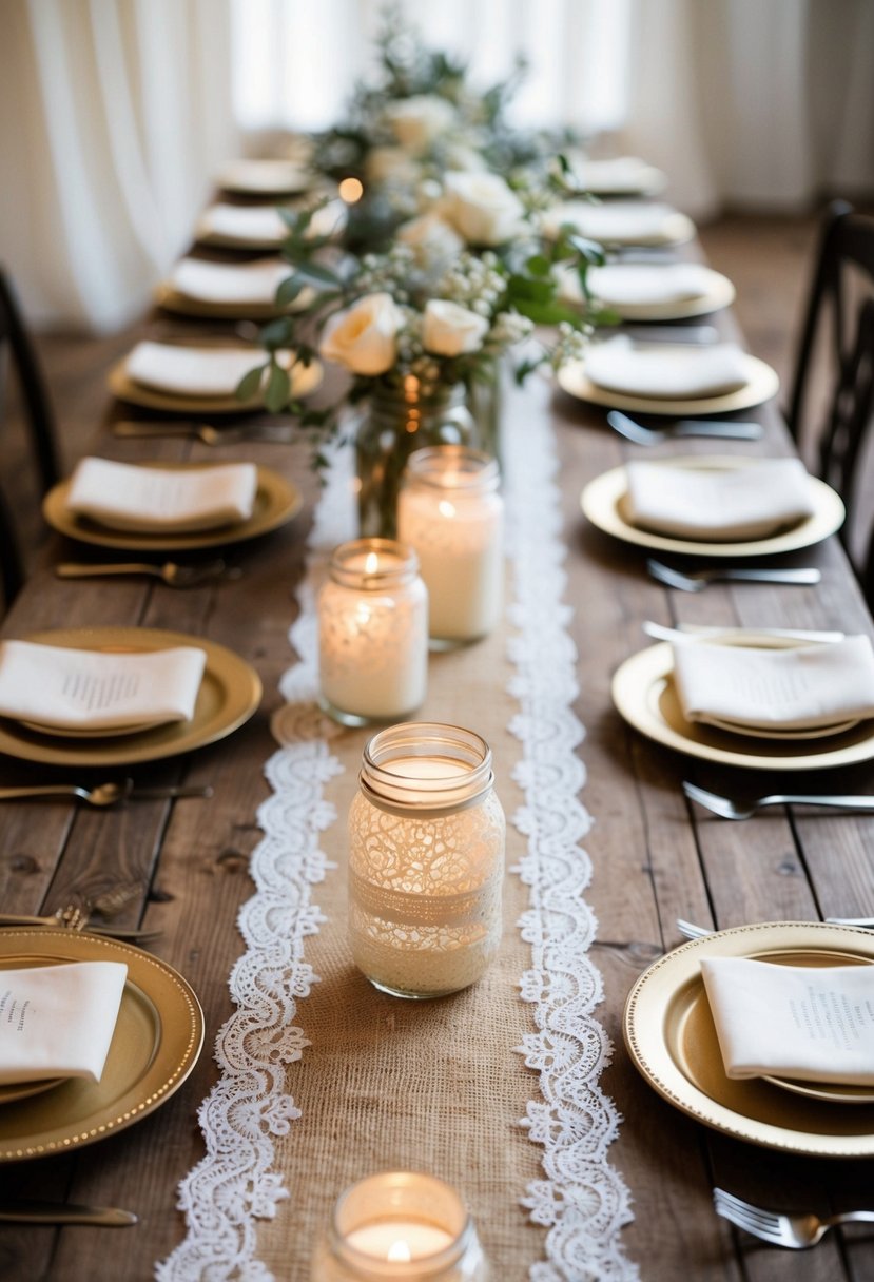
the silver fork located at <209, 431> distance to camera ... 2.29 metres.
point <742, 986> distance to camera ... 1.48 metres.
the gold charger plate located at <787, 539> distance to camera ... 2.04 metres.
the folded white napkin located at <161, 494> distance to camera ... 2.10 metres.
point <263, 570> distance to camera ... 2.03 metres.
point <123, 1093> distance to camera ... 1.43 metres.
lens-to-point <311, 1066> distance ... 1.47 metres.
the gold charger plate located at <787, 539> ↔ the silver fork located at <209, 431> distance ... 0.64 metres.
